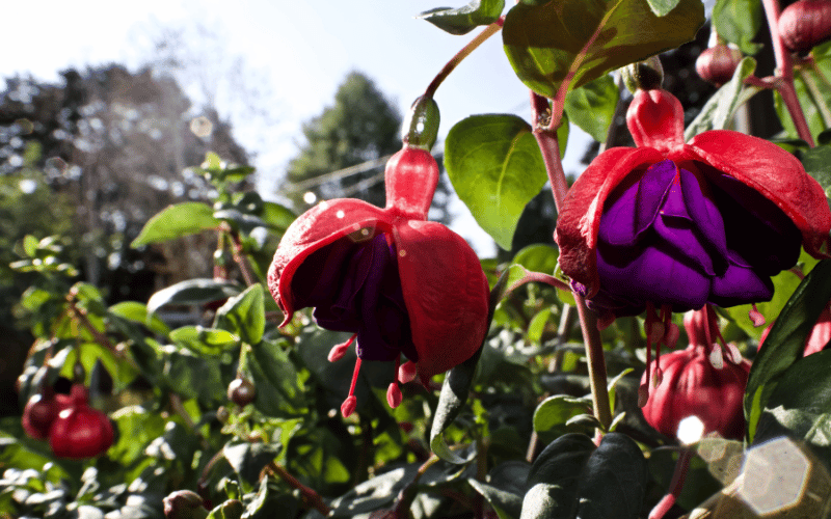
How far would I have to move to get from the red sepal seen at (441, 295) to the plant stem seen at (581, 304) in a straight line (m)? around 0.058m
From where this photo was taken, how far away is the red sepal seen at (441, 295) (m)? around 0.124m
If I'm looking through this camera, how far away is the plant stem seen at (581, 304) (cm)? around 16.6cm
